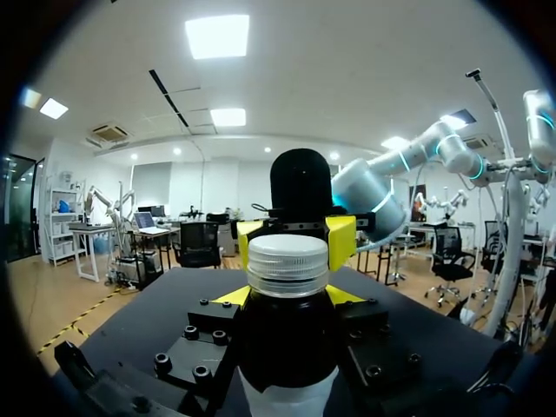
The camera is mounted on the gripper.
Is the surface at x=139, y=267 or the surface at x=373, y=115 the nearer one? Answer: surface at x=139, y=267
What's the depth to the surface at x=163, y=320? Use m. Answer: 0.28
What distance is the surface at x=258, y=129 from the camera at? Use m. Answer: 2.20
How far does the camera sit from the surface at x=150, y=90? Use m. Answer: 1.11
